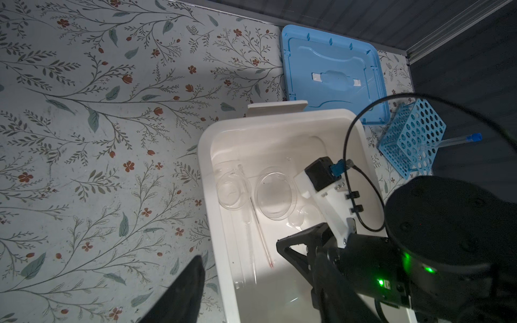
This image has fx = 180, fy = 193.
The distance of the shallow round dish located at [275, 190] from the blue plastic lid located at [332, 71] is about 35.3 cm.
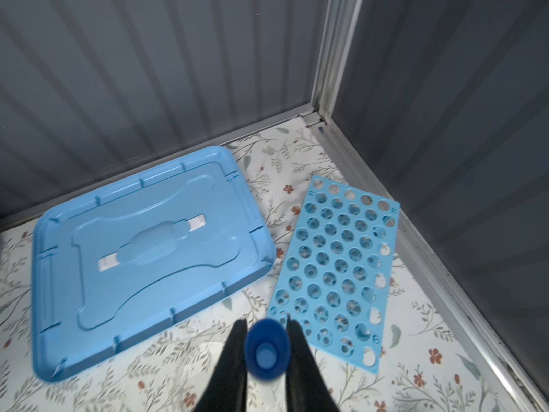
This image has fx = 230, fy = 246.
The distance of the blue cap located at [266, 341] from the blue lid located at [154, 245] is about 33.5 cm.
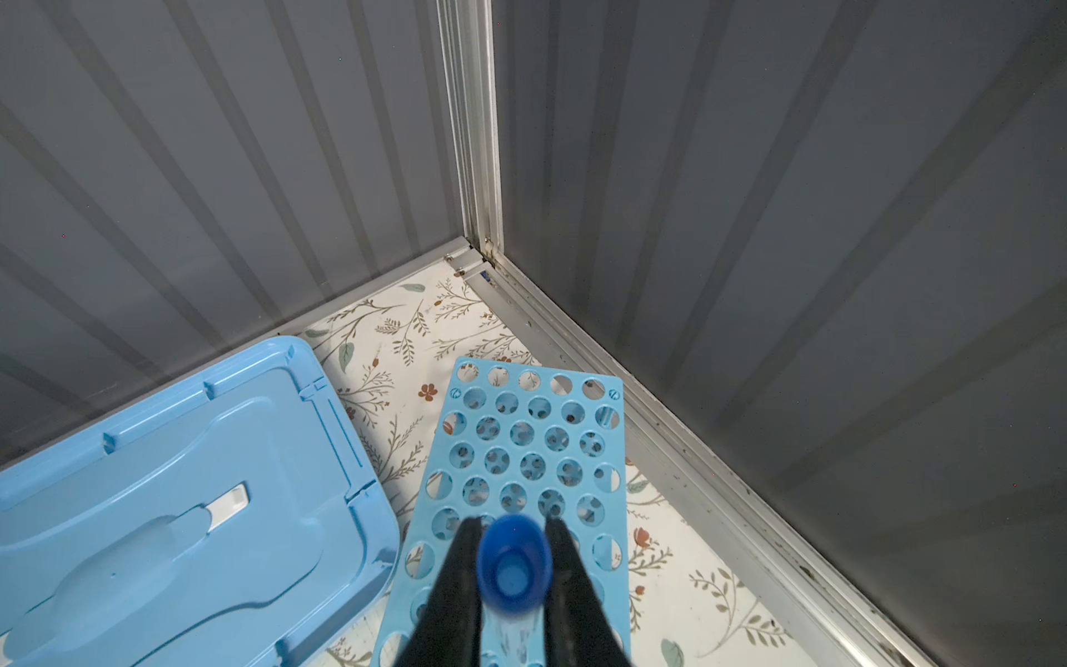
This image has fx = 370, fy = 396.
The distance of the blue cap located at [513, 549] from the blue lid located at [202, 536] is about 30.7 cm.
